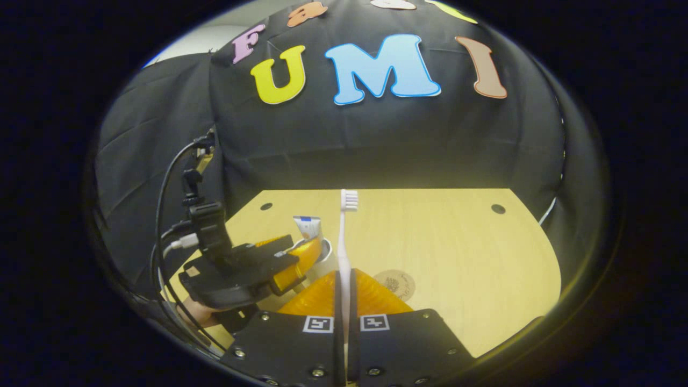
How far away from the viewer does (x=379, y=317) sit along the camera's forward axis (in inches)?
2.68

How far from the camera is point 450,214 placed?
0.427 metres

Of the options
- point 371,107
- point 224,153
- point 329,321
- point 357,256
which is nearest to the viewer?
point 329,321

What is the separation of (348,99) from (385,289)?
1.931ft

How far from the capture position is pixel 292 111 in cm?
56.3

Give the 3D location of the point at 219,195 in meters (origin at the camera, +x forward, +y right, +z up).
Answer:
(0.778, -0.696, 0.016)

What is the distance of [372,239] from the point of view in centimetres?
40.0

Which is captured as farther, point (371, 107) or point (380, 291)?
point (371, 107)

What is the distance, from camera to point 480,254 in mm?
277

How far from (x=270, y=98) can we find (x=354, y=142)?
0.420 meters

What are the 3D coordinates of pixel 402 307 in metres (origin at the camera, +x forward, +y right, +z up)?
(0.080, 0.034, -0.074)

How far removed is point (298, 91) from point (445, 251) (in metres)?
0.734

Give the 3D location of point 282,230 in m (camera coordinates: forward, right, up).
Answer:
(0.483, -0.184, -0.107)

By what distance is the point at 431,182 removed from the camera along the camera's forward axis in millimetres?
562

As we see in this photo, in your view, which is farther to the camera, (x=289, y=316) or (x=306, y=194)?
(x=306, y=194)

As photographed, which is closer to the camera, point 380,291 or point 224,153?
point 380,291

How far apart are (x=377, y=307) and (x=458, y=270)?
292 mm

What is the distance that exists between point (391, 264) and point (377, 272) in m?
0.037

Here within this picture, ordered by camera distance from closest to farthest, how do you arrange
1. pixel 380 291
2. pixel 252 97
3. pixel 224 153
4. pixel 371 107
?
pixel 380 291
pixel 371 107
pixel 252 97
pixel 224 153

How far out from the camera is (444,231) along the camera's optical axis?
0.377 m

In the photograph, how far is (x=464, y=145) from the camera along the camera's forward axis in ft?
1.453

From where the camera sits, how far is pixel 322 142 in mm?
606

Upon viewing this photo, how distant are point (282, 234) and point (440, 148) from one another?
0.578 meters
